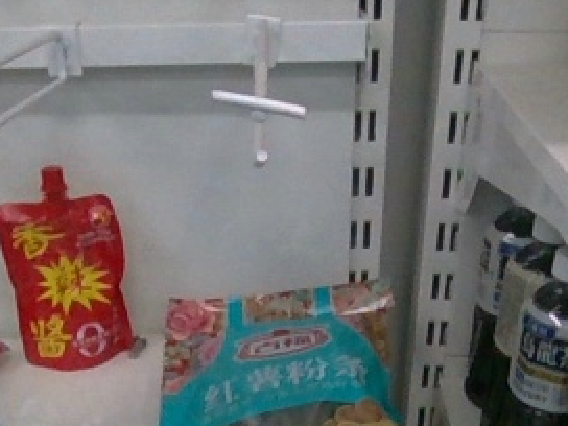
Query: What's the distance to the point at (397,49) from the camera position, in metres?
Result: 0.709
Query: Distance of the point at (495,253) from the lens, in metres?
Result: 0.688
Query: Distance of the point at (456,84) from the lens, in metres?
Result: 0.697
